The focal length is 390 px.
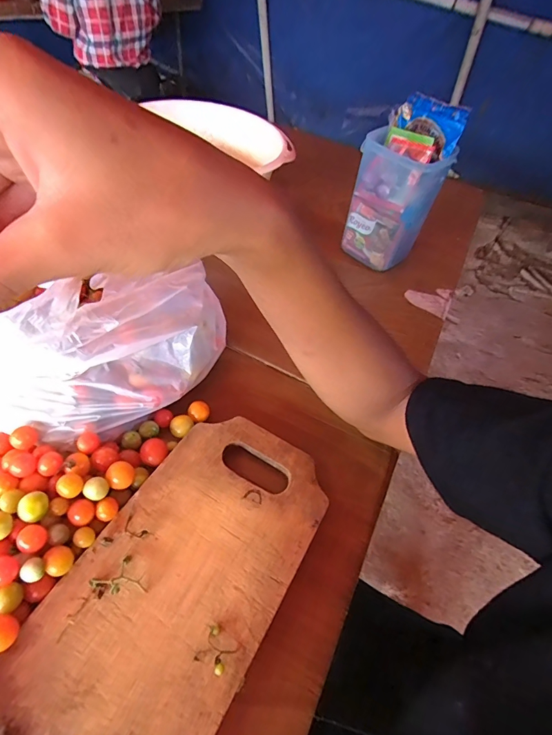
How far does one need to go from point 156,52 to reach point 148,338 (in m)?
2.50

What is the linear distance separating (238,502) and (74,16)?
1.67 metres

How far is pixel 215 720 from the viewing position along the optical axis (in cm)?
23.3

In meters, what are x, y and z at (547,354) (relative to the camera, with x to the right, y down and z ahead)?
(1.151, -0.054, 1.673)

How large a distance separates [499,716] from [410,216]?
0.48 meters

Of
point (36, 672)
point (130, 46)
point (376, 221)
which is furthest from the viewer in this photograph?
point (130, 46)

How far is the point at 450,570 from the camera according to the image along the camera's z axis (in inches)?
40.51

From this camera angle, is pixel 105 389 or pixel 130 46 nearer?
pixel 105 389

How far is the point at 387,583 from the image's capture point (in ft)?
3.28

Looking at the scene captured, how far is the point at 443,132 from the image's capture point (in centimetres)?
46.0

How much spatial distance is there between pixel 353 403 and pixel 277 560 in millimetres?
129

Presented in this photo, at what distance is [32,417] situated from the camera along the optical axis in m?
0.31

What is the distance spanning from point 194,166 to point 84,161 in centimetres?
3.5

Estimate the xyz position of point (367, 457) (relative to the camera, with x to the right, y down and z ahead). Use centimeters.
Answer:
(8.6, 8.5, 37.2)

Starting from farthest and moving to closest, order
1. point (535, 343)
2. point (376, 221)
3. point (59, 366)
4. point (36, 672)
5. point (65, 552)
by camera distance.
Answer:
point (535, 343) → point (376, 221) → point (59, 366) → point (65, 552) → point (36, 672)

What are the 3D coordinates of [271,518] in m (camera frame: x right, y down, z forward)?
(-0.004, 0.118, 0.309)

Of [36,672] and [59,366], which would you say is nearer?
[36,672]

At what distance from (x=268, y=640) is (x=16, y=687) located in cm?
15.2

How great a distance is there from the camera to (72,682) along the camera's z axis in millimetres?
235

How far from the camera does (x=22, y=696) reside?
23.0 cm

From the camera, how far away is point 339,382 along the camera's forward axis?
0.904 feet

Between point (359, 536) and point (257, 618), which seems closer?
point (257, 618)

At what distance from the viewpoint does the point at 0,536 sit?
0.856ft
